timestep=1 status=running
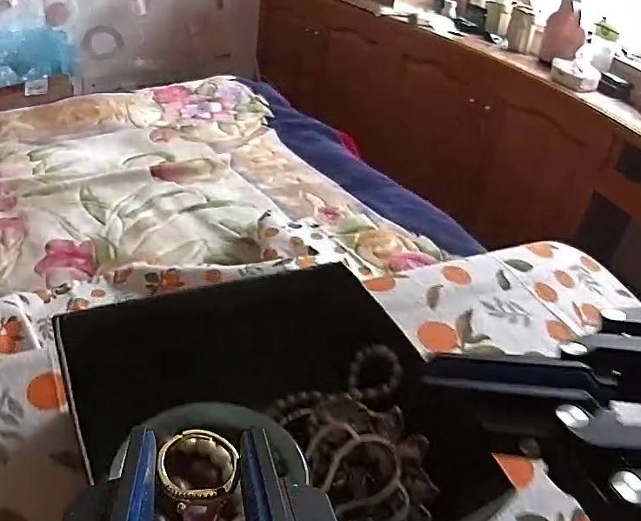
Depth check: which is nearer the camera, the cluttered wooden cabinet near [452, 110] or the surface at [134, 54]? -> cluttered wooden cabinet near [452, 110]
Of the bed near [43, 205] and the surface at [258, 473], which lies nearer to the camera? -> surface at [258, 473]
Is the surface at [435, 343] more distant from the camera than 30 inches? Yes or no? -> no
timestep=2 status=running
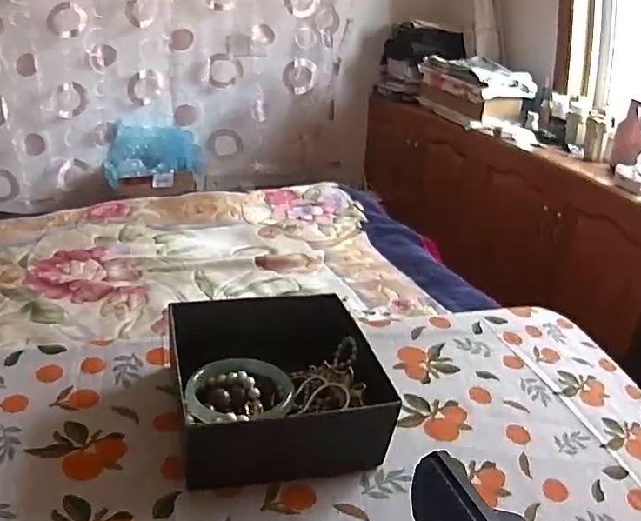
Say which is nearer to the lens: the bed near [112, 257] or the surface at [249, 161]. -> bed near [112, 257]
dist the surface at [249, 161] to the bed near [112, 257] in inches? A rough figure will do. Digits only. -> 45
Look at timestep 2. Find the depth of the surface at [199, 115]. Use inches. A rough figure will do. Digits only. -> 83
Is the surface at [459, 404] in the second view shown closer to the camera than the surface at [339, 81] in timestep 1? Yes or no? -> yes
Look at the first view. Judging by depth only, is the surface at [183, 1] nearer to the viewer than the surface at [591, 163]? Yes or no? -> no
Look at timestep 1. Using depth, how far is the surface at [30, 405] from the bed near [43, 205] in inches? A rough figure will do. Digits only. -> 29
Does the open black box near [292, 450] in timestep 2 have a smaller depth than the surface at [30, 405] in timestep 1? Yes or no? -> no
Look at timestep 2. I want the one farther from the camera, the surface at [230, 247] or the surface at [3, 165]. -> surface at [3, 165]
